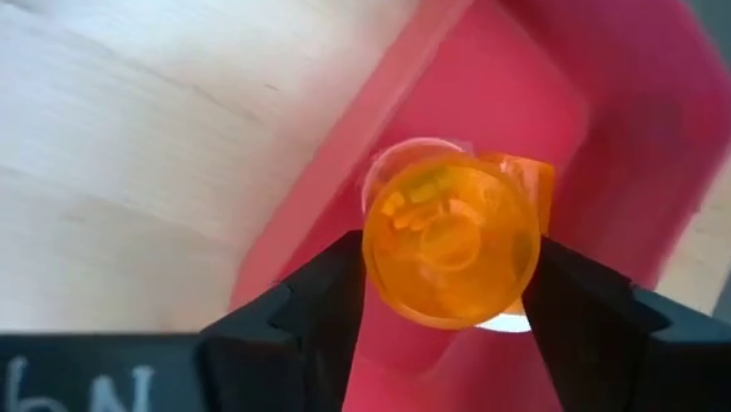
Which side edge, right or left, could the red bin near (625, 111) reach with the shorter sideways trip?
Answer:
Right.
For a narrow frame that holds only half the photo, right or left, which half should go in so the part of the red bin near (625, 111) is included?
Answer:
Right.
